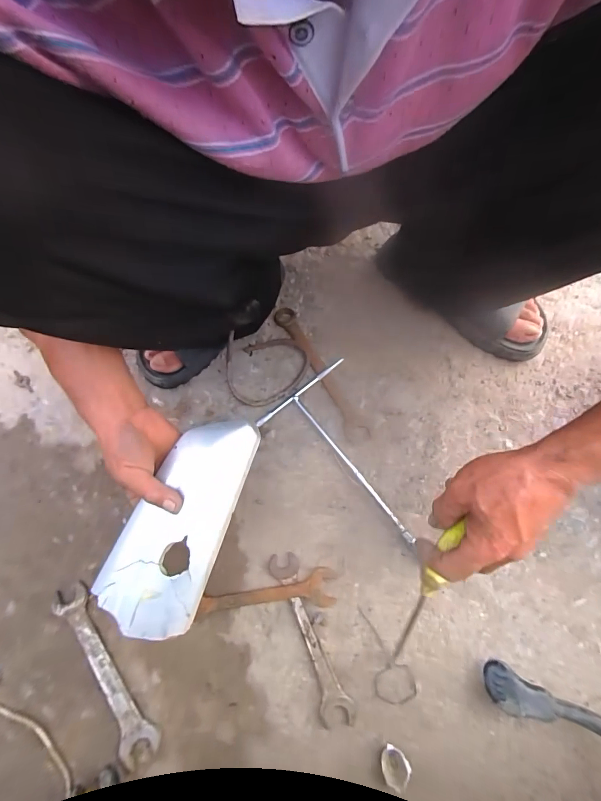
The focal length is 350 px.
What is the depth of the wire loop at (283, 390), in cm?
52.7
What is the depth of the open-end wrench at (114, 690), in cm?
42.4
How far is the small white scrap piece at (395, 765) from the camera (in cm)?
38.1
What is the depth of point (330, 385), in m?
0.539
